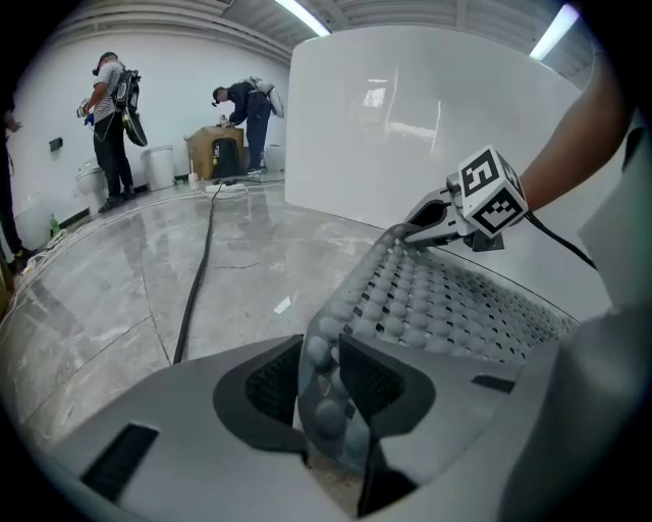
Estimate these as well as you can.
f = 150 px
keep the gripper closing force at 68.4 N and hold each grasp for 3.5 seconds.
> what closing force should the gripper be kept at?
the gripper's closing force should be kept at 68.4 N.
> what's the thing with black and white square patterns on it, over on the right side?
it's a white cube with black and white markers, mounted on the other gripper.
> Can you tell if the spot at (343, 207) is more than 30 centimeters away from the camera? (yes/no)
yes
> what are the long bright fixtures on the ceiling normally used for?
lighting up the room
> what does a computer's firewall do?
filters network traffic to block unwanted connections
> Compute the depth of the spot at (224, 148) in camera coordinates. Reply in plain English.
The image puts the spot at (224, 148) at a depth of 145.4 centimeters.
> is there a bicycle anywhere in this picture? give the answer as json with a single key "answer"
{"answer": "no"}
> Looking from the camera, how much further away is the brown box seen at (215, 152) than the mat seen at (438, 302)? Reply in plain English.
The extra depth of the brown box seen at (215, 152) over the mat seen at (438, 302) is 123.4 centimeters.
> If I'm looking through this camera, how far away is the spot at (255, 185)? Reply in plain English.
The spot at (255, 185) lies at roughly 88.2 centimeters from the camera.
